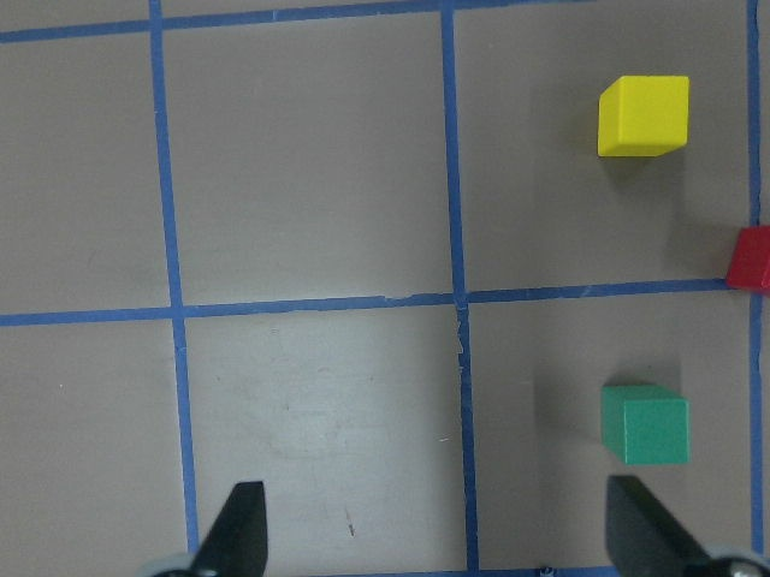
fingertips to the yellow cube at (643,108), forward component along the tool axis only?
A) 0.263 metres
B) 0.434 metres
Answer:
A) 0.263 metres
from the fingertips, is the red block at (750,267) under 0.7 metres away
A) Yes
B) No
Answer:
A) Yes
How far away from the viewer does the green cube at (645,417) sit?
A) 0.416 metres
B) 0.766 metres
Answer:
A) 0.416 metres
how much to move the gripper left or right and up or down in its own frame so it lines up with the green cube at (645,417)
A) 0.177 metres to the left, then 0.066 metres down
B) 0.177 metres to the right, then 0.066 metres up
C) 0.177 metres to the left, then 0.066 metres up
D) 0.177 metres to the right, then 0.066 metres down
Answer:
D) 0.177 metres to the right, then 0.066 metres down
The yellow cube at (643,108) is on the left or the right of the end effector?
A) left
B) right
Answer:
B) right
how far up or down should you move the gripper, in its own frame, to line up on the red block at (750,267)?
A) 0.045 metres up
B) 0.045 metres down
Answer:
A) 0.045 metres up
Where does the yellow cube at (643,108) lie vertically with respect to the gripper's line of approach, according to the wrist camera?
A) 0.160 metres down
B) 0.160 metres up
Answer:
B) 0.160 metres up
